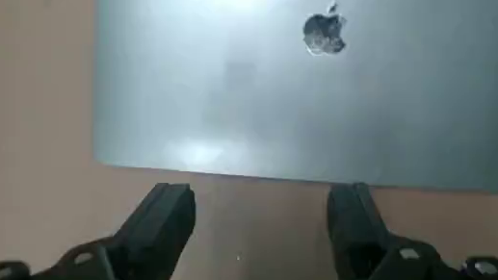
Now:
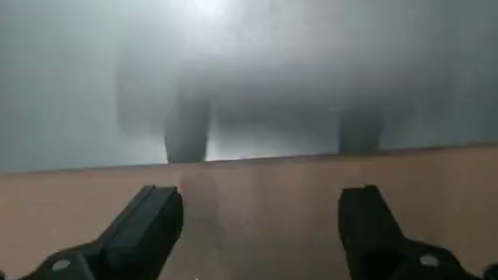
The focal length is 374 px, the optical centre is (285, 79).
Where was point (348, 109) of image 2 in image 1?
[363, 158]
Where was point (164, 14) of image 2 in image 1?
[249, 73]
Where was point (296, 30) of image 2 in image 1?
[338, 99]
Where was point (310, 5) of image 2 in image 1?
[351, 83]
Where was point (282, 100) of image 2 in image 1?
[319, 144]
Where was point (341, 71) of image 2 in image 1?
[363, 131]
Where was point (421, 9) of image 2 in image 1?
[425, 98]
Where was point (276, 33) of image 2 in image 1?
[324, 98]
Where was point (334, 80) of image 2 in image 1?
[357, 137]
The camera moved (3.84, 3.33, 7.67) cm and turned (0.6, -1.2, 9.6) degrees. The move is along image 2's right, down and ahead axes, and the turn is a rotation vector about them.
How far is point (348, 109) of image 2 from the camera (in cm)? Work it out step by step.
In image 1: (363, 158)
Lens distortion: small
Without the rotation = (363, 158) rotated by (-0.6, 1.2, -9.6) degrees = (384, 148)
Parallax in y = 148 - 109 = 39 px
Pixels from centre = 148 - 79 = 69 px
Depth = (focal length * move down - pixels from centre * move ahead) / parallax = (374 * 3.33 - 69 * 7.67) / 39 = (1245.42 - 529.23) / 39 = 716.19 / 39 = 18.4 cm
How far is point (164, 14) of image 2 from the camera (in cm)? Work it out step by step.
In image 1: (249, 73)
Lens distortion: small
Without the rotation = (249, 73) rotated by (-0.6, 1.2, -9.6) degrees = (257, 82)
Parallax in x = 257 - 164 = 93 px
Pixels from centre = 257 - 285 = -28 px
Depth = (focal length * move right - pixels from centre * move ahead) / parallax = (374 * 3.84 - (-28) * 7.67) / 93 = (1436.16 - (-214.76)) / 93 = 1650.92 / 93 = 17.8 cm
